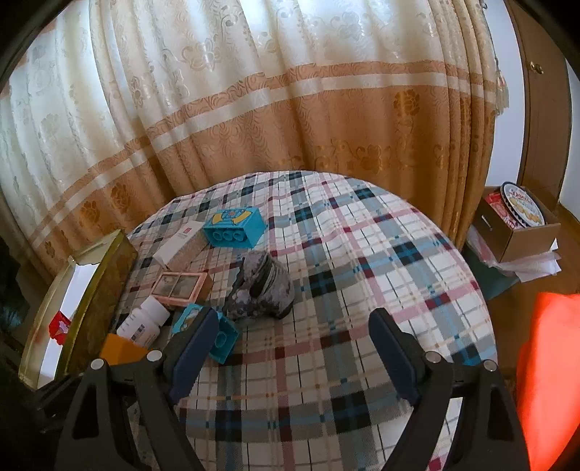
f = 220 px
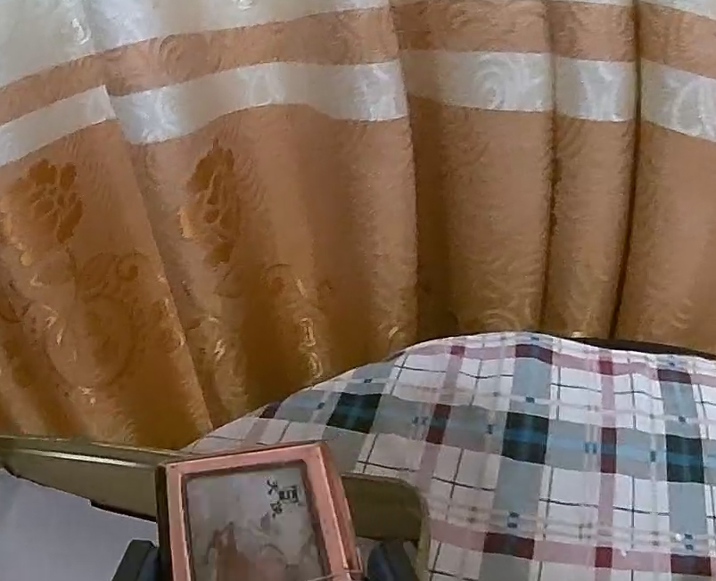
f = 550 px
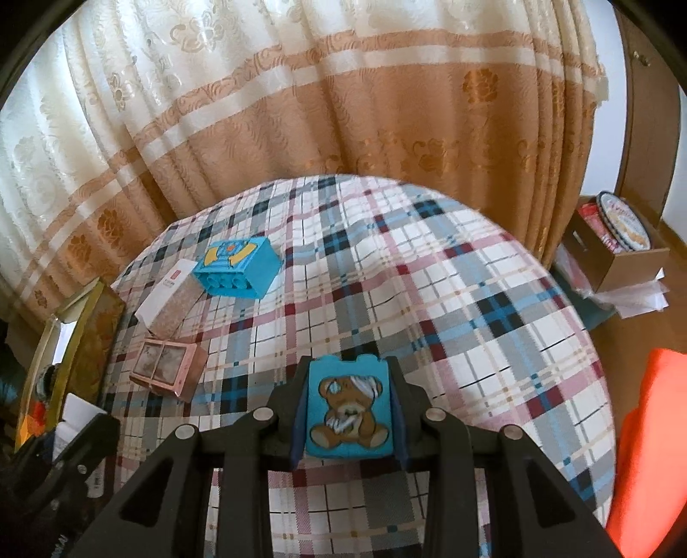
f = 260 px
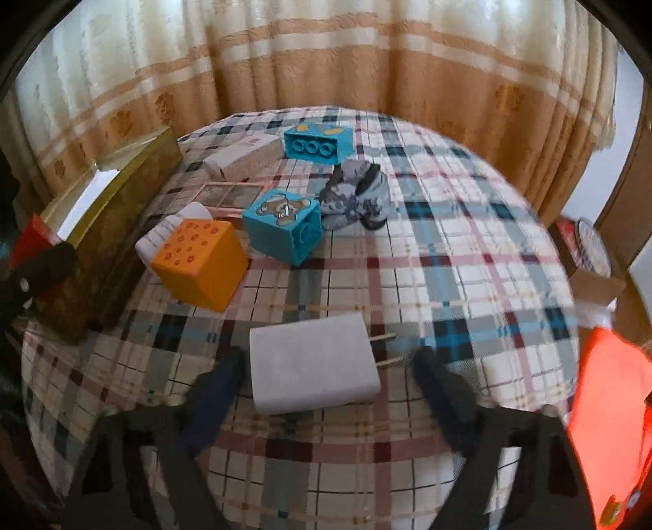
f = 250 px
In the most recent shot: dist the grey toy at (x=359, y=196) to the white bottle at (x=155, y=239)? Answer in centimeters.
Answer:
approximately 13.5 cm
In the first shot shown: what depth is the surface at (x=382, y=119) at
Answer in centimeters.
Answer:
approximately 43.0 cm
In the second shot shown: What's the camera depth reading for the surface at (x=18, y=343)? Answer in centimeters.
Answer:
approximately 53.6 cm
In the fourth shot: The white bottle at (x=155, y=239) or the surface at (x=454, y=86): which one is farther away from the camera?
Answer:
the surface at (x=454, y=86)
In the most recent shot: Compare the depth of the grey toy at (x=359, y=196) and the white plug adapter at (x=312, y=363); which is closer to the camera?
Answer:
the white plug adapter
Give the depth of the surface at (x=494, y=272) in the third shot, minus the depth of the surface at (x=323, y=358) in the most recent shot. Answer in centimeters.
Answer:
4.6 cm
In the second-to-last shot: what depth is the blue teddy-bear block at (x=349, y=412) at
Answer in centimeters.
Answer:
approximately 9.5 cm
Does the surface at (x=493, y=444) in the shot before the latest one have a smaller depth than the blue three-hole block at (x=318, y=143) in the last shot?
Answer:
yes
